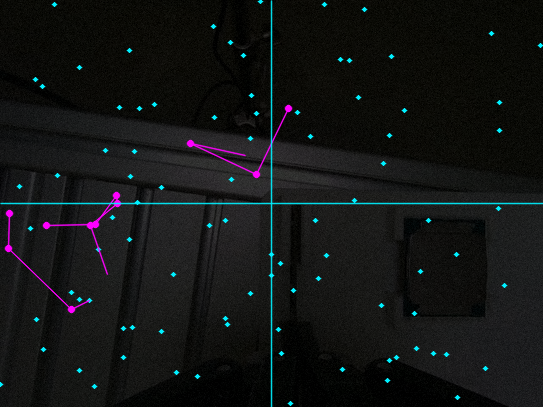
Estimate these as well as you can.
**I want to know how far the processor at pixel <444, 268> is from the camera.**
17.6 cm

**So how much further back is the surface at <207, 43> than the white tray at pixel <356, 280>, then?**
88.8 cm

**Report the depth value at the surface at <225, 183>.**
19.2 cm

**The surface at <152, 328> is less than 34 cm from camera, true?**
yes

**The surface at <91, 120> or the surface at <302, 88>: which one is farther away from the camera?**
the surface at <302, 88>

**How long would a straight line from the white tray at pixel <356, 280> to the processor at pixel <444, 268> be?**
4.6 cm

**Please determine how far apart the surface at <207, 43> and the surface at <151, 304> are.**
107.1 cm

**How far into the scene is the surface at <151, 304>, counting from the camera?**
18.7 cm

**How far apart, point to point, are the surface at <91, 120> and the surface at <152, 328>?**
12.4 cm

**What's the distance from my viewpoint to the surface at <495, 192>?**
19.9 cm

